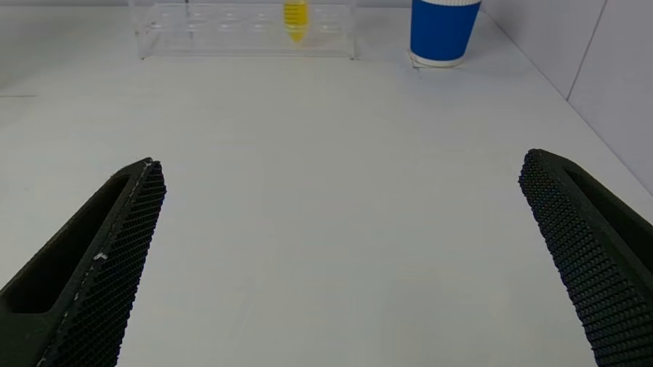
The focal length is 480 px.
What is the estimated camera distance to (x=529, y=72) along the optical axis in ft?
1.673

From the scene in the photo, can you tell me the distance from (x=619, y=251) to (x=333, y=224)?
0.229 meters

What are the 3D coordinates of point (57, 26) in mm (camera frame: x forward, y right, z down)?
(579, -338, -197)

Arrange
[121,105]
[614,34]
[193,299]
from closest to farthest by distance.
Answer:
[193,299], [614,34], [121,105]

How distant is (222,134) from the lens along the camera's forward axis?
1.293ft

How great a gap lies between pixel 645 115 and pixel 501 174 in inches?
4.41

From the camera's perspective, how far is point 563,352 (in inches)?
9.56

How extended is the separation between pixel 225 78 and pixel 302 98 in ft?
0.293

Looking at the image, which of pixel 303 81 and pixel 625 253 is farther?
pixel 303 81

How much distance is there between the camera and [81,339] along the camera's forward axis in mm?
77

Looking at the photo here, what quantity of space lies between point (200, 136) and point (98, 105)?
0.375 feet

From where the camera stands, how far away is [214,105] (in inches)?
17.01

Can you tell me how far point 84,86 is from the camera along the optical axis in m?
0.453

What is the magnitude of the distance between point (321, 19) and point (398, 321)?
0.382 meters

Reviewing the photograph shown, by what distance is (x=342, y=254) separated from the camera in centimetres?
29.0

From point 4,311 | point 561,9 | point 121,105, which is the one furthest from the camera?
point 561,9

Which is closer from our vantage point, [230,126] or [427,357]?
[427,357]

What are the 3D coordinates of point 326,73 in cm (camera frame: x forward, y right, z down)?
(49.2, 0.0, -11.4)

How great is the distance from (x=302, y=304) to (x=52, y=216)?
0.596 ft

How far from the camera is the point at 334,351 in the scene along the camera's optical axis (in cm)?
23.7

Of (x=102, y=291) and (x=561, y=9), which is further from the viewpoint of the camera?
(x=561, y=9)

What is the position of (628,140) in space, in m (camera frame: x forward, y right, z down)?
(0.375, 0.233, -0.033)

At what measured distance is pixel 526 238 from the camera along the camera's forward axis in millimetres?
308
